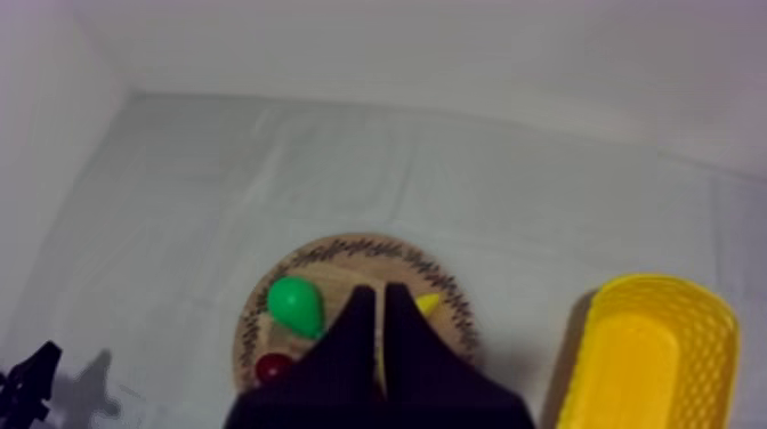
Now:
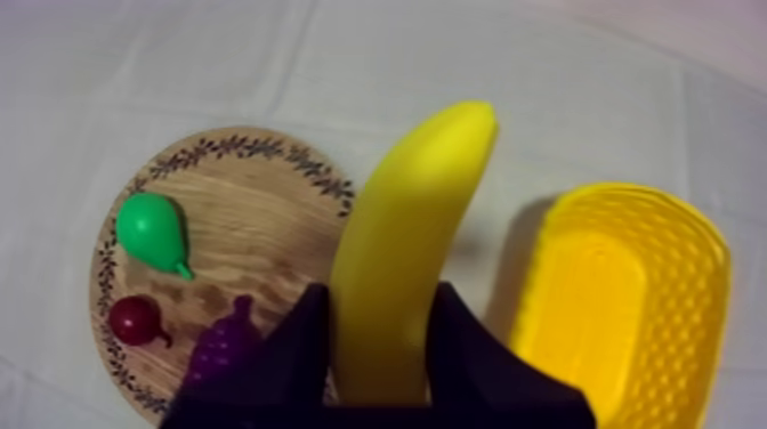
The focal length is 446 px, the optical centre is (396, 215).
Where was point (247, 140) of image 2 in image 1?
[372, 244]
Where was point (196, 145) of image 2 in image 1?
[332, 244]
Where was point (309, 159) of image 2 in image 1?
[422, 260]
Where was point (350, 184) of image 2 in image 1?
[453, 279]
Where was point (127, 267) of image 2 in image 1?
[269, 331]
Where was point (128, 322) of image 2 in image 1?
[273, 371]
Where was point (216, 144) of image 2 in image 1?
[347, 244]
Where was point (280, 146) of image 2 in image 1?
[399, 249]
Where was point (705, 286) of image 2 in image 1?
[722, 349]
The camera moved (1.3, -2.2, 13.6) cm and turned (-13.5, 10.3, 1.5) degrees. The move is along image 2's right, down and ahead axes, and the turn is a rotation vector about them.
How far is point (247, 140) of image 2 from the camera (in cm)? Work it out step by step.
In image 1: (372, 244)
Lens distortion: too large to triangulate
Depth ~ 40.3 cm
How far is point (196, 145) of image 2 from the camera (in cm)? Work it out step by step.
In image 1: (332, 244)
Lens distortion: too large to triangulate
Depth ~ 40.3 cm
